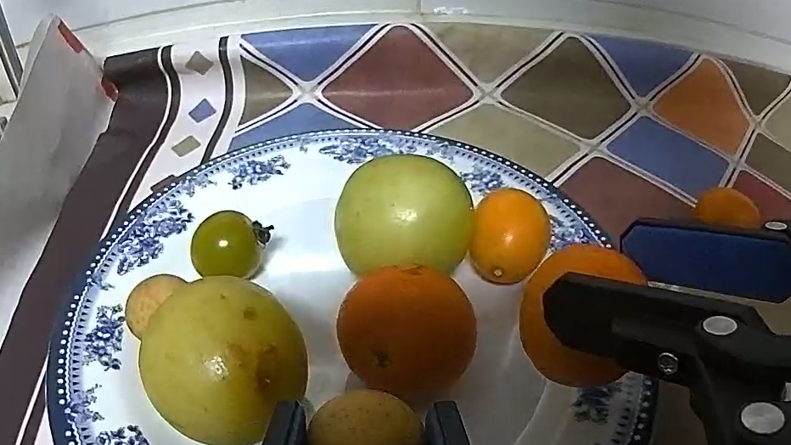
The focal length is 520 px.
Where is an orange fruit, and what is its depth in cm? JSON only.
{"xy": [406, 322], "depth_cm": 14.4}
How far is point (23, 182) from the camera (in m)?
0.21
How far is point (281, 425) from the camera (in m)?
0.11
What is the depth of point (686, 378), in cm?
8.9
